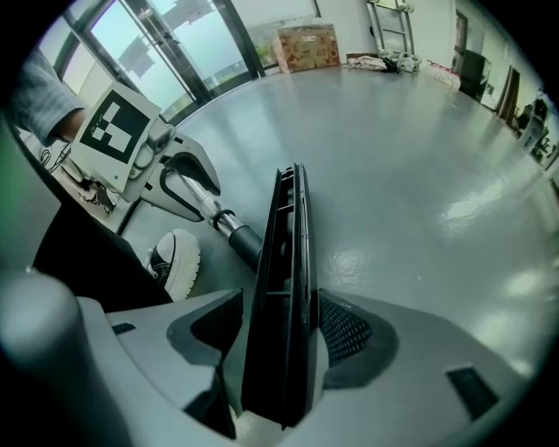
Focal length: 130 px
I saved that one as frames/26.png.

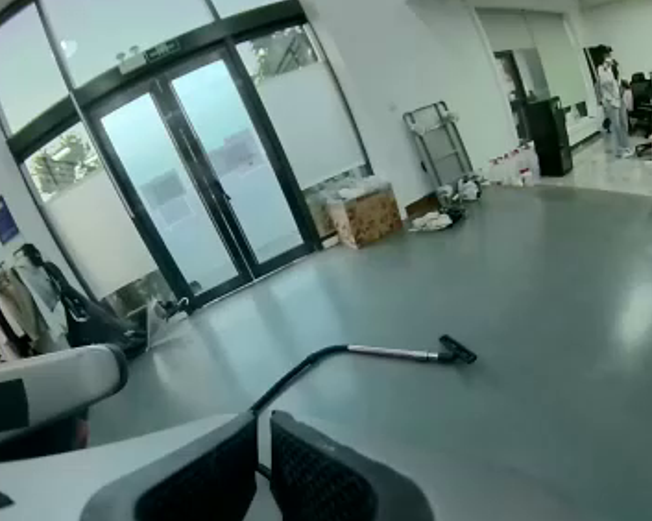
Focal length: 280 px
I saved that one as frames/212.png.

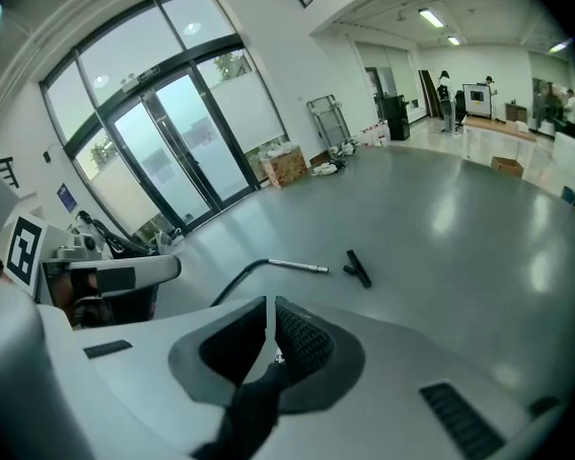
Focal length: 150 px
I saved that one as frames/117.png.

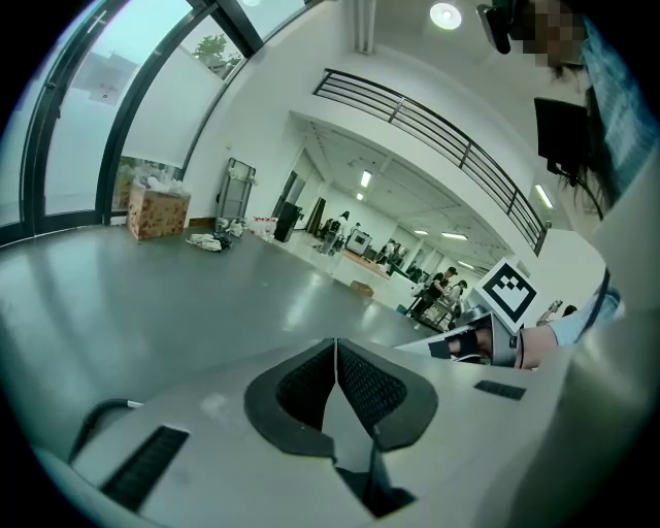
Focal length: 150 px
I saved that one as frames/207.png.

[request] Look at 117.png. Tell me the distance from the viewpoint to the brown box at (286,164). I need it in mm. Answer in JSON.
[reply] {"result_mm": 2268}
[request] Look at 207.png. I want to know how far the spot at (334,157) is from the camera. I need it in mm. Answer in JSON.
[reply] {"result_mm": 4030}
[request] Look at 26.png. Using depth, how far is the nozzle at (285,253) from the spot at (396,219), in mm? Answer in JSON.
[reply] {"result_mm": 164}
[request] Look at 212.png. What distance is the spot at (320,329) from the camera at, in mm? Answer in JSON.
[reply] {"result_mm": 1712}
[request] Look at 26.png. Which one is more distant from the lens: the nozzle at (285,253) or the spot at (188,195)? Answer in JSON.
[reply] {"result": "spot at (188,195)"}
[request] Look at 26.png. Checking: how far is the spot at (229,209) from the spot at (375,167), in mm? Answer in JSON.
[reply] {"result_mm": 261}
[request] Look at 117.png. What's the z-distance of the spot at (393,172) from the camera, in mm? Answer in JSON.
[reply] {"result_mm": 1593}
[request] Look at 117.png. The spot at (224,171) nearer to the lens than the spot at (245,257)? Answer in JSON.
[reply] {"result": false}
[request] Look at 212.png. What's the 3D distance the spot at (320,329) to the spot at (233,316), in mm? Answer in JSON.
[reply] {"result_mm": 962}
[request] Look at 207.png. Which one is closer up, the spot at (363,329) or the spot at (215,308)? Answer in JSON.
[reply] {"result": "spot at (215,308)"}
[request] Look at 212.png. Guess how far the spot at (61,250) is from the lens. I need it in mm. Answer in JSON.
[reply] {"result_mm": 2084}
